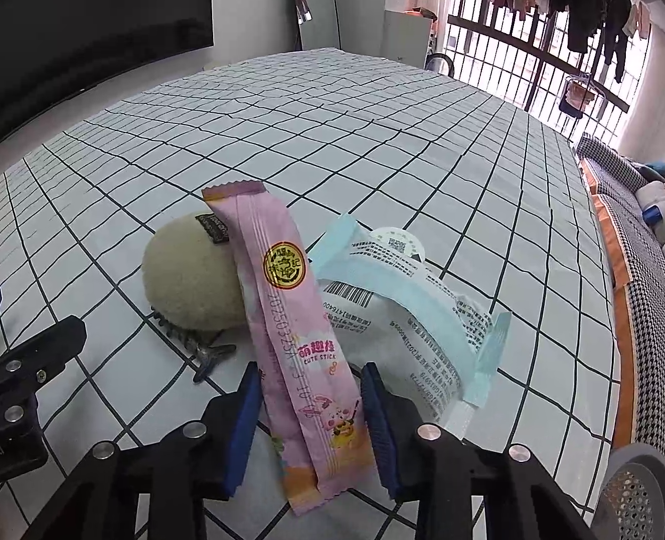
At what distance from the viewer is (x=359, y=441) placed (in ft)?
0.334

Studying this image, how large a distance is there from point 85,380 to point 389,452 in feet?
0.498

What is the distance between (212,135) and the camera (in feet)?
0.989

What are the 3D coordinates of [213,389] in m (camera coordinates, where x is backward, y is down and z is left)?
(-0.125, 0.054, 0.054)

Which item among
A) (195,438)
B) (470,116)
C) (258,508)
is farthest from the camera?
(470,116)

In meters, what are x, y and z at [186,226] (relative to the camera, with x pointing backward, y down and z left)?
(-0.127, -0.021, 0.065)

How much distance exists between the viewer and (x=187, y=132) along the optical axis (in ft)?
1.012

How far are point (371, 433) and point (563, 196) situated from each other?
39.7 cm

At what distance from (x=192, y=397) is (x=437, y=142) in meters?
0.359

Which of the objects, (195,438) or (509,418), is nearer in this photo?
(195,438)

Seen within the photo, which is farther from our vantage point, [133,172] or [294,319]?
[133,172]

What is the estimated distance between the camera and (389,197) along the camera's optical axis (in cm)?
23.9

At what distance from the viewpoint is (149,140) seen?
29.9cm

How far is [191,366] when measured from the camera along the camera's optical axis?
13.1cm

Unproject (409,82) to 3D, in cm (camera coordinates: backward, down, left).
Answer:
(-57.9, -41.8, -17.6)

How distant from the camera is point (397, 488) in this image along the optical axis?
59 millimetres

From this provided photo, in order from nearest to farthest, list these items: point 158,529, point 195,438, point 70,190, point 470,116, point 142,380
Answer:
point 158,529 < point 195,438 < point 142,380 < point 70,190 < point 470,116

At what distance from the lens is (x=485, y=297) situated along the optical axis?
180mm

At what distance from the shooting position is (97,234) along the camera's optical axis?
0.187 meters

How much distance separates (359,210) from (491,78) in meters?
3.883

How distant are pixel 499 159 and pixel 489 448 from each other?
0.351m

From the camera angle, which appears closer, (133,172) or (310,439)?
(310,439)

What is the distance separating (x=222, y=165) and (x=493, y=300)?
24.4cm
